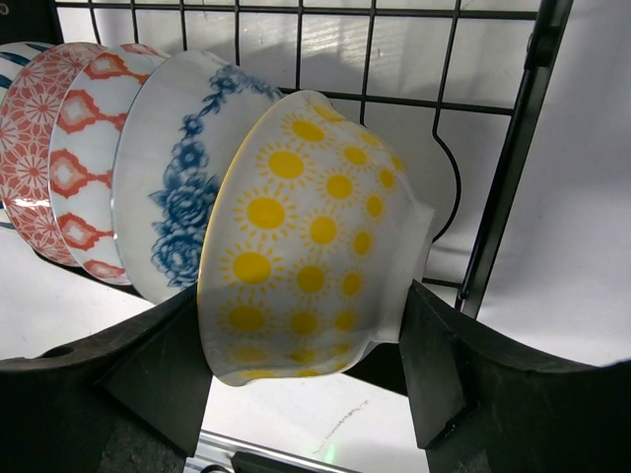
Determine whether the spot at (175, 121) or the spot at (329, 55) is closer to the camera.
Looks like the spot at (175, 121).
Find the distance between the spot at (206, 306) and the camera. [m]
The depth is 0.111m.
What's the camera-distance offset of the spot at (25, 68) beyond the spot at (301, 159)? [m]
0.045m, approximately.
Give an estimate of the distance between the spot at (25, 68) and the spot at (261, 283). [m]
Approximately 0.145m.
So how far is the spot at (329, 55) from the spot at (175, 121)? [m]
It's about 0.097m.
quick q: the spot at (261, 283) under 0.27m from the cam? Return a boolean.
True
I'd like the distance from the camera to the spot at (206, 118). [m]
Depth: 0.129m.
The spot at (301, 159) to the spot at (206, 118), how far? [m]
roughly 0.038m
